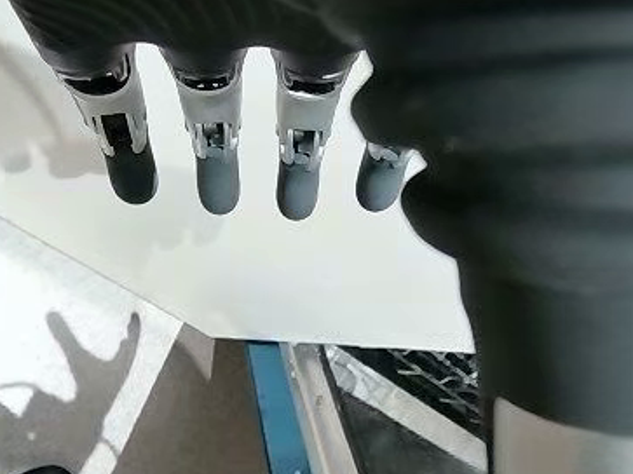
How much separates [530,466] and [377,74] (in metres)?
0.053

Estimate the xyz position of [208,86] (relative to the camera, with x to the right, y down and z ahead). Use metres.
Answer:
(-0.027, -0.036, 0.136)

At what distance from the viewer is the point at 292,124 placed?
0.512 feet

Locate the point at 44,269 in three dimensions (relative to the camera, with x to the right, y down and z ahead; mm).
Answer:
(-317, 36, 601)

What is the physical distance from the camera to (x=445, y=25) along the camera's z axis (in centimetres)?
5.8

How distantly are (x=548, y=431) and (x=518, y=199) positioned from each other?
29mm

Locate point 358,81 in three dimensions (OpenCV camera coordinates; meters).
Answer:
(0.015, -0.061, 0.231)

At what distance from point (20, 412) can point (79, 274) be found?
0.175 metres

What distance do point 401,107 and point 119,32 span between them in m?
0.049

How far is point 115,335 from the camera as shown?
0.646 m

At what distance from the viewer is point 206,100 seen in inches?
5.59

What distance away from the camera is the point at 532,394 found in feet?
0.214

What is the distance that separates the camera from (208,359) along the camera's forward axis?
0.706 m

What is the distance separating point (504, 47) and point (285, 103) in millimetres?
100

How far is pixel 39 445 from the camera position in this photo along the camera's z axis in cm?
58.4

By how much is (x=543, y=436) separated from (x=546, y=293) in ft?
0.067

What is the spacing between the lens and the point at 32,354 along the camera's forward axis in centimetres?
58.7

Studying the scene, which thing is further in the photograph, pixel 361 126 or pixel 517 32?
pixel 361 126

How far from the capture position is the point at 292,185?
0.603ft

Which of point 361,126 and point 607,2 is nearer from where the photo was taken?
point 607,2
